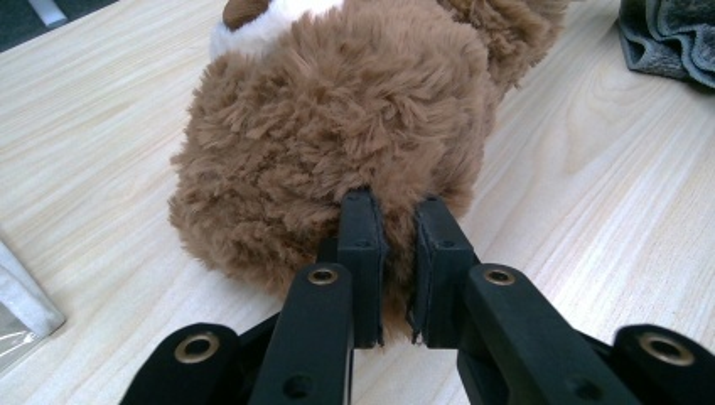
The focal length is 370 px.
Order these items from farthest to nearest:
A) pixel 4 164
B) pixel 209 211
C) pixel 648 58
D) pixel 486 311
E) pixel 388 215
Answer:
pixel 648 58 → pixel 4 164 → pixel 209 211 → pixel 388 215 → pixel 486 311

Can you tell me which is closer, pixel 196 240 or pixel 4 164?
pixel 196 240

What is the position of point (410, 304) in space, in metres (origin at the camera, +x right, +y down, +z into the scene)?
(0.013, 0.025, 0.091)

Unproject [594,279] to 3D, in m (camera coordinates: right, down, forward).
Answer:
(0.123, 0.040, 0.189)

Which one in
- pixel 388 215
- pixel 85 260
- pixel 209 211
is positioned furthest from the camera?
pixel 85 260

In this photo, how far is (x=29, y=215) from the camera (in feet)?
0.68

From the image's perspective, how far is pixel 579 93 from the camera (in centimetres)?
25.5

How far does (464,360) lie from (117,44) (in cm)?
33.1

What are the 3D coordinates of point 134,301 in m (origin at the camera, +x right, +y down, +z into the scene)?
(-0.112, 0.049, 0.182)

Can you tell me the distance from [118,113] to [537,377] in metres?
0.28

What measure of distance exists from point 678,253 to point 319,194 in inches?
8.17

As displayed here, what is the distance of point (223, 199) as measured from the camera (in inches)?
4.77

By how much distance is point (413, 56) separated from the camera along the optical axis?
0.10 metres

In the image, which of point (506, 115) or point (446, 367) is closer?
point (446, 367)

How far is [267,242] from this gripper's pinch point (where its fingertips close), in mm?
39

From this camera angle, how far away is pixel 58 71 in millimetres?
266

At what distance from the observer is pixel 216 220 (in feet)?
0.41

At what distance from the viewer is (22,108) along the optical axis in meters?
0.25

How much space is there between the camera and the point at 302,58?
4.06 inches

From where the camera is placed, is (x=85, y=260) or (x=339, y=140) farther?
(x=85, y=260)

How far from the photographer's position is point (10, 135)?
0.23 m

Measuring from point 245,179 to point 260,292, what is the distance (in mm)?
88

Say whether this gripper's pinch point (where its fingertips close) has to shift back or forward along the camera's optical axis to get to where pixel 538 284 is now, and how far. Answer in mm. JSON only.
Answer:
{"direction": "forward", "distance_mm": 73}

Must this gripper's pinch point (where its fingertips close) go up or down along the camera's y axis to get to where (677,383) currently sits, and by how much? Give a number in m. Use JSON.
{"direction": "down", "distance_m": 0.017}

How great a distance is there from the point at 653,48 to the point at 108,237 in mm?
373

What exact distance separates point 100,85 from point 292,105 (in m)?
0.23

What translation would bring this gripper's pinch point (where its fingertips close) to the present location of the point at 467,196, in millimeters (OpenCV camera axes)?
(28, -10, 10)
